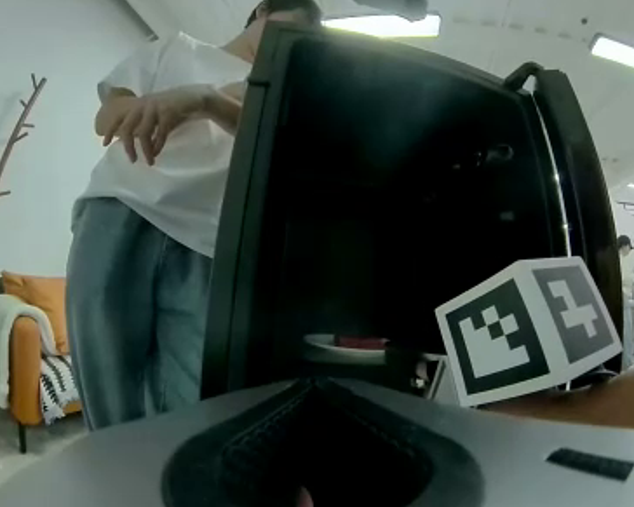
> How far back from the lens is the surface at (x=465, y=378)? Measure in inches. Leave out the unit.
5.4
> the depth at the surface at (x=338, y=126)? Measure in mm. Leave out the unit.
341
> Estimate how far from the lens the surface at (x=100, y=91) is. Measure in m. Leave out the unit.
0.419
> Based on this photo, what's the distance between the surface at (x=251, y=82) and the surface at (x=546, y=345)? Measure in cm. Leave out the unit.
29.0
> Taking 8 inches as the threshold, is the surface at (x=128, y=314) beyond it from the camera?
Yes
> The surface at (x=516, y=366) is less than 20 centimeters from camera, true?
Yes
